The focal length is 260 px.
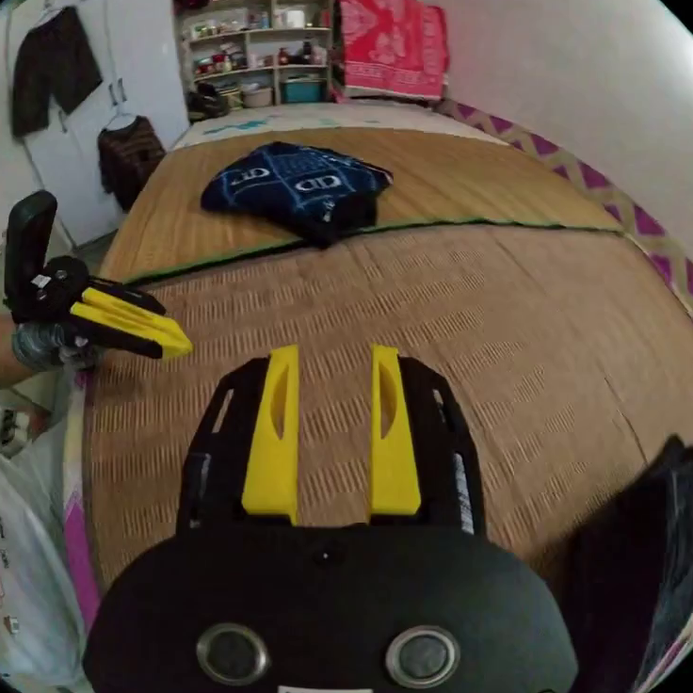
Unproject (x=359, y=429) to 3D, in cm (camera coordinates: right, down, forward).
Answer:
(1.4, 8.7, 26.9)

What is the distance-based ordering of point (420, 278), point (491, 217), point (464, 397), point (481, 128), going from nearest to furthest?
point (464, 397), point (420, 278), point (491, 217), point (481, 128)

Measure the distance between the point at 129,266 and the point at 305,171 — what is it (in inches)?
16.90

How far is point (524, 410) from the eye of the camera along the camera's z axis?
28.9cm

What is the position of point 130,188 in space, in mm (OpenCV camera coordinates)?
(-1708, -1265, 1456)

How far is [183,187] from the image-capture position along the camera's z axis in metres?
0.587

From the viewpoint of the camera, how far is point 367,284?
1.291ft

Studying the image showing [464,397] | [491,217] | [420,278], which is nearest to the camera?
[464,397]

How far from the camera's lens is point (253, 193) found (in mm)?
486

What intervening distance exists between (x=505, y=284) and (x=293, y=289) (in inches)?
14.37

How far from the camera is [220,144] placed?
0.842 metres

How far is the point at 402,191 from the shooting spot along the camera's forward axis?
23.24 inches

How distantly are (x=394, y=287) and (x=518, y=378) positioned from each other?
0.221 metres

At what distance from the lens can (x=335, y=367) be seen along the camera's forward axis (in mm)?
309

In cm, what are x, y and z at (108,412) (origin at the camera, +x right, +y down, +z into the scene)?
(-29.7, 8.3, 24.5)

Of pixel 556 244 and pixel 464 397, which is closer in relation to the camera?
pixel 464 397

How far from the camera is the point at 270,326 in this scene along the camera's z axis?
1.111ft

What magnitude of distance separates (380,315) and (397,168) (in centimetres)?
61.1

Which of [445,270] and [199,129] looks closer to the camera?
[445,270]

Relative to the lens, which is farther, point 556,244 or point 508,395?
point 556,244

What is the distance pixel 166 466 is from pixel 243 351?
0.162 m

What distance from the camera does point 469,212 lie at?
0.561m

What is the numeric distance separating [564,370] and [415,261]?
30.0cm
